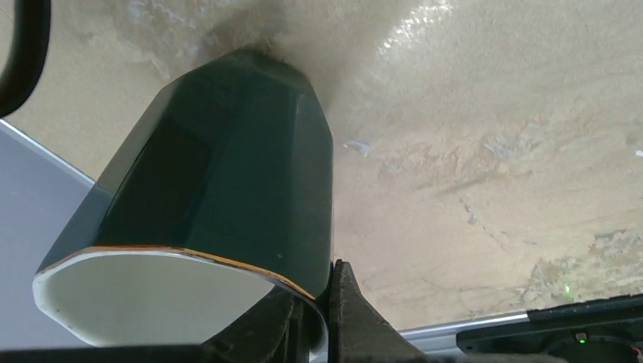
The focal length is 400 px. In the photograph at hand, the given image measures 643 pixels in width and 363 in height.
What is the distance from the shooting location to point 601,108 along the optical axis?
0.553 feet

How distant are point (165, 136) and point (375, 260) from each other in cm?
19.5

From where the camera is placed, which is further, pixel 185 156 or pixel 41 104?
pixel 41 104

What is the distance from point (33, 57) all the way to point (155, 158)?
7.4cm

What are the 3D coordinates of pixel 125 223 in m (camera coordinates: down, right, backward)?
(0.011, -0.049, -0.101)

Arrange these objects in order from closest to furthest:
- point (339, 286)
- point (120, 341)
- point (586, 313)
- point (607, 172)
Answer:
point (339, 286)
point (120, 341)
point (607, 172)
point (586, 313)

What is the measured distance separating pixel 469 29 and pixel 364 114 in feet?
0.195

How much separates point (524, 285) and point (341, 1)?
23.7 cm

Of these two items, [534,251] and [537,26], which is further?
[534,251]

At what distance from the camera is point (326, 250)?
12.2 cm

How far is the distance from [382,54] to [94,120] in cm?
16.2

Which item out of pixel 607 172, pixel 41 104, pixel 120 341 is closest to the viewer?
pixel 120 341

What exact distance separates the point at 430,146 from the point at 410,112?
24mm

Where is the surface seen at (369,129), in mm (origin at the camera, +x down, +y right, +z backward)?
(-26, 24, -199)

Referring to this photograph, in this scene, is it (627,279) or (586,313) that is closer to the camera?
(627,279)

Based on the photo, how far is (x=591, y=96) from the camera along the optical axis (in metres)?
0.166

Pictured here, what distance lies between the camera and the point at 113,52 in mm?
191

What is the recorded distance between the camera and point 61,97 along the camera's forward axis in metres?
0.216

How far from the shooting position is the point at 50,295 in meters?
0.118

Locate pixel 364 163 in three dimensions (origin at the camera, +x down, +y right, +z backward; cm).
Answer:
(-1.0, 2.4, -21.7)

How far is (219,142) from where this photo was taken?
0.403ft

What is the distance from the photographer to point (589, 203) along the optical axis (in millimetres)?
210

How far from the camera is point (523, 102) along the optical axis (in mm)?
174
